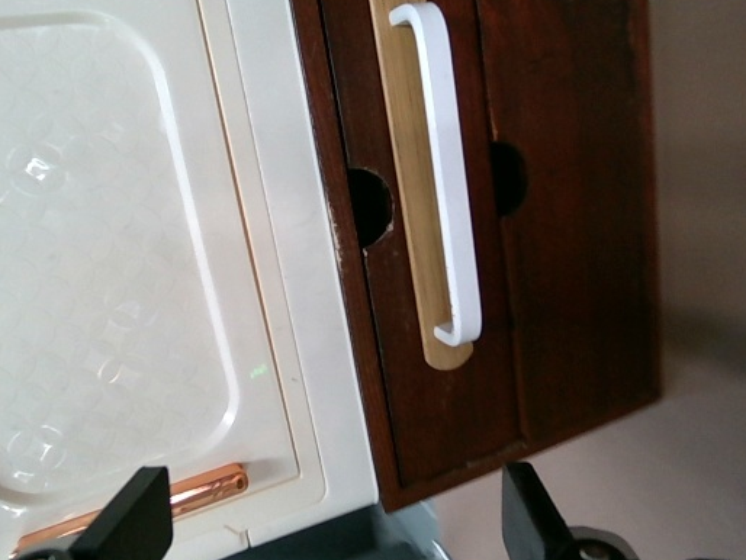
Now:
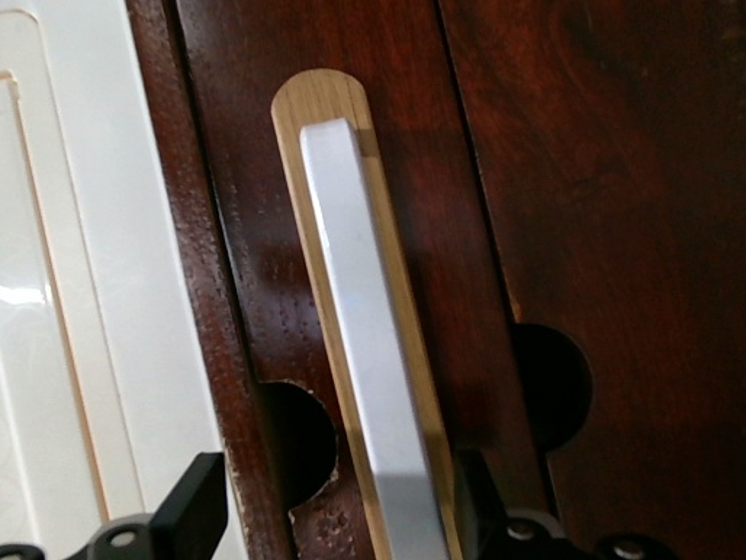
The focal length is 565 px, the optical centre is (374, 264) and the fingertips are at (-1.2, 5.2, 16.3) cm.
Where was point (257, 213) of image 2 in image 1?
[354, 58]
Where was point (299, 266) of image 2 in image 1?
[379, 95]
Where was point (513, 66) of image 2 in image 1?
out of view
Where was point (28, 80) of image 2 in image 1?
out of view
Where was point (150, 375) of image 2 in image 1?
[281, 158]
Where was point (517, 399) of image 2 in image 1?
[490, 186]
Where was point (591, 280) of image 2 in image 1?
[533, 120]
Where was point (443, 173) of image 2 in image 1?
[462, 45]
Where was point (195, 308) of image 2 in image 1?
[313, 115]
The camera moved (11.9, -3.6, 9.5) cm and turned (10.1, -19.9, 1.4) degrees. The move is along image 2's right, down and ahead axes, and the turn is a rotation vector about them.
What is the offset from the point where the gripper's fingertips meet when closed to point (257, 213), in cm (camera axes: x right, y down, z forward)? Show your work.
Same point in image 1: (354, 58)
Lens distortion: small
Without the rotation = (354, 58) rotated by (-10.1, 19.9, -1.4) degrees = (549, 157)
Shift in x = 549 - 257 = 292 px
Pixels from centre = 549 - 374 = 175 px
Depth = (focal length * move right - pixels from centre * move ahead) / shift = (565 * 11.9 - 175 * 9.5) / 292 = (6723.5 - 1662.5) / 292 = 5061 / 292 = 17.3 cm
Right of the camera = (x - centre x) * depth / focal length = (257 - 374) * 17.3 / 565 = -3.6 cm
Down from the camera = (y - centre y) * depth / focal length = (213 - 264) * 17.3 / 565 = -1.6 cm
From the fingertips = (right, down, depth) - fingertips = (-3.6, -1.6, 17.3) - (-1.2, 5.2, 16.3) = (-2.4, -6.8, 1.0) cm
Between the fingers? no
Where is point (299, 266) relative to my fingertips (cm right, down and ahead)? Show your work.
Same point in image 1: (379, 95)
Lens distortion: small
Without the rotation = (379, 95) rotated by (-10.1, 19.9, -1.4) degrees = (577, 190)
Shift in x = 577 - 299 = 278 px
Pixels from centre = 577 - 374 = 203 px
Depth = (focal length * move right - pixels from centre * move ahead) / shift = (565 * 11.9 - 203 * 9.5) / 278 = (6723.5 - 1928.5) / 278 = 4795 / 278 = 17.2 cm
Right of the camera = (x - centre x) * depth / focal length = (299 - 374) * 17.2 / 565 = -2.3 cm
Down from the camera = (y - centre y) * depth / focal length = (266 - 264) * 17.2 / 565 = 0.1 cm
From the fingertips = (right, down, depth) - fingertips = (-2.3, 0.1, 17.2) - (-1.2, 5.2, 16.3) = (-1.1, -5.1, 0.9) cm
Between the fingers? no
